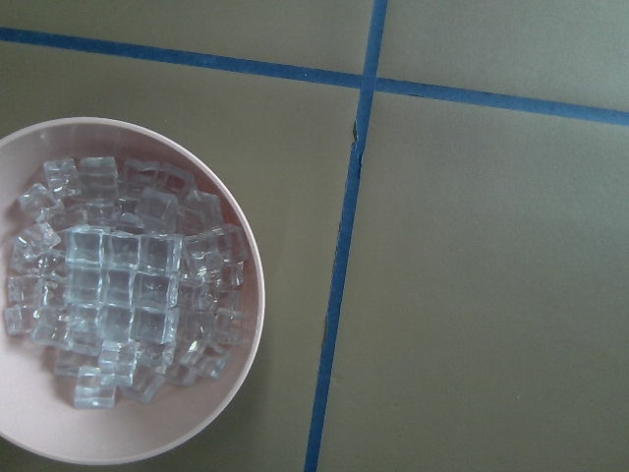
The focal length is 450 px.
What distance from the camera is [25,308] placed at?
31.1 cm

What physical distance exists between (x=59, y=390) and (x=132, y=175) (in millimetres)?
155

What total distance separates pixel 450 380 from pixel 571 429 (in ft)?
0.338

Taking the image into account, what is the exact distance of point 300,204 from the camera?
0.349 meters

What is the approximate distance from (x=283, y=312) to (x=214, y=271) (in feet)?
0.248

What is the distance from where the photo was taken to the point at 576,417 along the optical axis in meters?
0.355

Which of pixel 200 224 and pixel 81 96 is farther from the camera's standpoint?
pixel 81 96

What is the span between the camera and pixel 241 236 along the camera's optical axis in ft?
0.975

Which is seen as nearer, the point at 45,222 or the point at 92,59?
the point at 45,222

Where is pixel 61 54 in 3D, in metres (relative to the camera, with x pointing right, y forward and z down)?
(-0.194, 0.346, -0.138)

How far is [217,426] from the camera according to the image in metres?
0.362

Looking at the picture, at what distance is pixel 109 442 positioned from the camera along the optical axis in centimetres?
28.5

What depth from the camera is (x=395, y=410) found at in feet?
1.174

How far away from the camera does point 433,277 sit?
35.0 centimetres

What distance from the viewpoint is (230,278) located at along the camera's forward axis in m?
0.303

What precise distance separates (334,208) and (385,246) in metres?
0.049

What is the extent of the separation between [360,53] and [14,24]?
0.871ft

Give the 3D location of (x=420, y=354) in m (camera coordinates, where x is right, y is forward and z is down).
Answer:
(0.081, 0.355, 0.094)

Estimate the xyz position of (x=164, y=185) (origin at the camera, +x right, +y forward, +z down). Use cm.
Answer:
(-10.1, 30.4, -3.3)

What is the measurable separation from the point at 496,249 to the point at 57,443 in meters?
0.327

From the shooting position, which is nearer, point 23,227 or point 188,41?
point 23,227
